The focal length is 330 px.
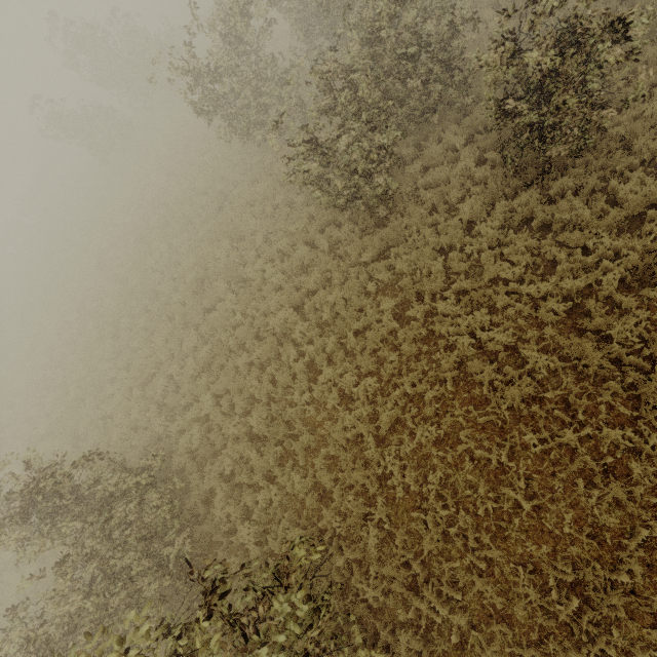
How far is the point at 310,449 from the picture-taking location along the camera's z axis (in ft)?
28.9

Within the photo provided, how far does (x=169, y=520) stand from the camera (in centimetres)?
856

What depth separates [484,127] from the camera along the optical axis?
1028 centimetres

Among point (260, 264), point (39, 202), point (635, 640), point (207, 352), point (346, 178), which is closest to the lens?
point (635, 640)

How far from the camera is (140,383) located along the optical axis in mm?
13266

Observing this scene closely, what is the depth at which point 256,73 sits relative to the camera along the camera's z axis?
1216 cm

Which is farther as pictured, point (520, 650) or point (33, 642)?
point (33, 642)

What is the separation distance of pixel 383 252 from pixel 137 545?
10279mm

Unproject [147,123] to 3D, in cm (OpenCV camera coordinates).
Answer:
(-1429, -1615, 2591)

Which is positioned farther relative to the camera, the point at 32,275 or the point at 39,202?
the point at 39,202

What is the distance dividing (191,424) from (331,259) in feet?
23.6

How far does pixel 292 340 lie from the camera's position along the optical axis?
10.6 metres

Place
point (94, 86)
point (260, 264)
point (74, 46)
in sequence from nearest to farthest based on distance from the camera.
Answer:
point (260, 264) → point (74, 46) → point (94, 86)

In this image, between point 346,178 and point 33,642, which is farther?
point 346,178

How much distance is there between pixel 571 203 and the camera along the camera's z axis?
7.55m

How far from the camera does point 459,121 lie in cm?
1063

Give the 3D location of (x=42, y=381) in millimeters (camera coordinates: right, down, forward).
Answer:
(-14836, 2743, 17047)

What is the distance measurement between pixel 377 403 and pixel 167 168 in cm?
1951

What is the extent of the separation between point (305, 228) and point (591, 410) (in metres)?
9.62

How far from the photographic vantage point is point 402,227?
9.98 m
